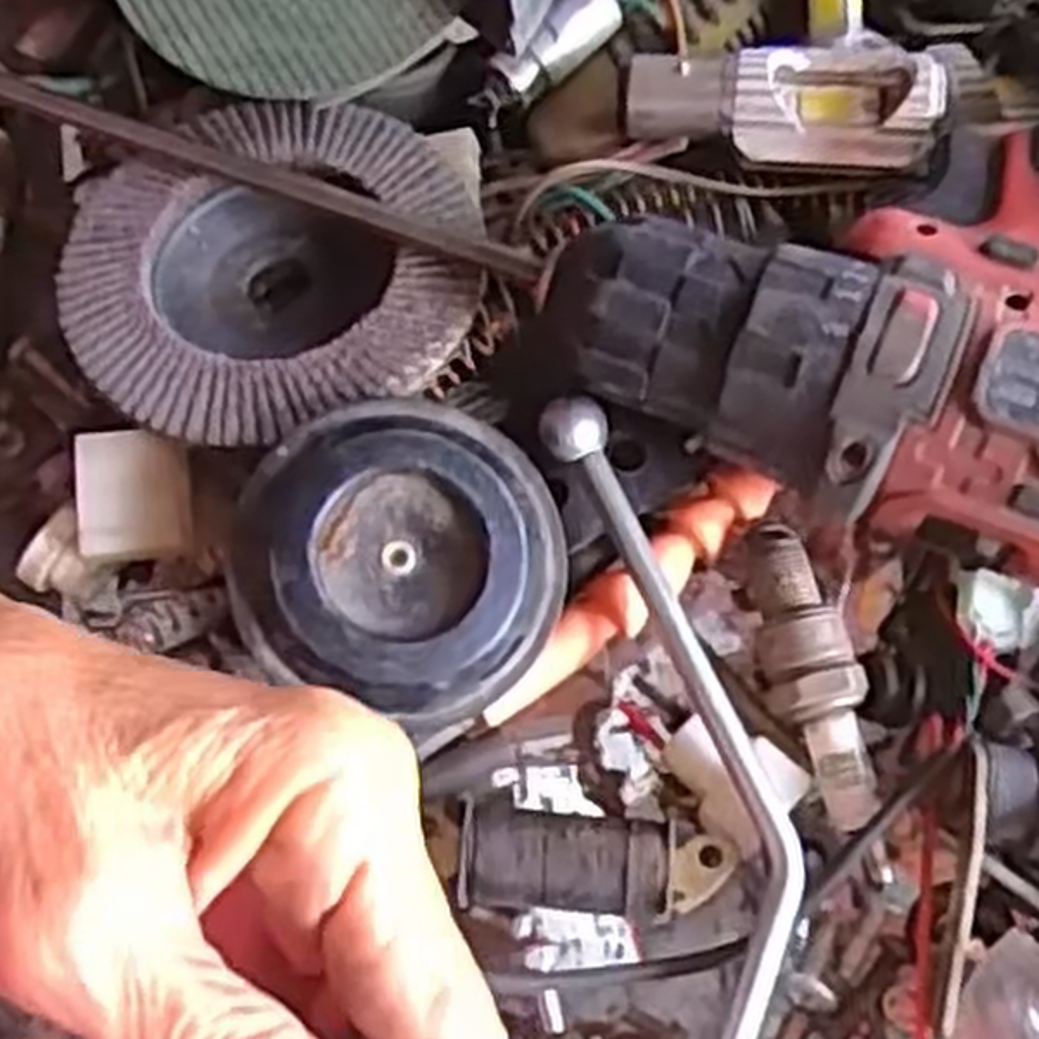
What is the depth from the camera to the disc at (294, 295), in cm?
31.7
